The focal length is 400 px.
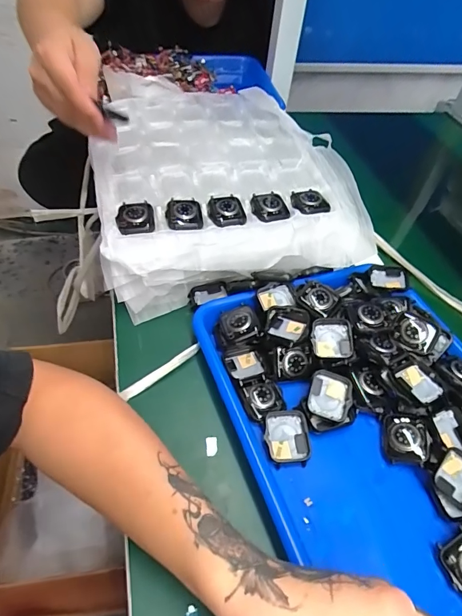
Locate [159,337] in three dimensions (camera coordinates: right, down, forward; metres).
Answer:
(-0.075, 0.031, 0.418)

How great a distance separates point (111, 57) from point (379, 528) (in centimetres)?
80.4

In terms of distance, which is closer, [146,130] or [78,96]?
[78,96]

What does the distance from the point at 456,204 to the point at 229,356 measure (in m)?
0.81

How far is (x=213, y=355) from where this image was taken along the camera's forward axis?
38.2 cm

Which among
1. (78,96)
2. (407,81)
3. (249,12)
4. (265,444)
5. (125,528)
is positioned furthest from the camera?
(407,81)

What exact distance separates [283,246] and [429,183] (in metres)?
0.72

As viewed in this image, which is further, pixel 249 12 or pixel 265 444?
pixel 249 12

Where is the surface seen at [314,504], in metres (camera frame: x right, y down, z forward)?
(0.067, 0.158, 0.321)

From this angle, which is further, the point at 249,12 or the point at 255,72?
the point at 249,12

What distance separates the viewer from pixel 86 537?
2.693 ft

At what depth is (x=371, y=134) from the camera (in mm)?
913

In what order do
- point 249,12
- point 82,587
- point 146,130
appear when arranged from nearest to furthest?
point 146,130, point 82,587, point 249,12

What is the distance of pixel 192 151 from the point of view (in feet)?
1.64

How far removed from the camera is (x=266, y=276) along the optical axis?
429mm

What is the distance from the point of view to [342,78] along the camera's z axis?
4.506 ft

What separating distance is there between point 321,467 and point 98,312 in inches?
47.46

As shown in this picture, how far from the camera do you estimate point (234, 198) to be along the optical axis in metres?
0.45

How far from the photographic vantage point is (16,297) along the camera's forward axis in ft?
4.69

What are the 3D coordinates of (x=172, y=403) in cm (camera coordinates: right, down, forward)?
(-5.5, 8.9, 37.2)

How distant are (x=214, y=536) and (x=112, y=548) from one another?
0.75 meters

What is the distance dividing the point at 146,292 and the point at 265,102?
35.2cm

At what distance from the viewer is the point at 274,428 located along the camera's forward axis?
35.1cm
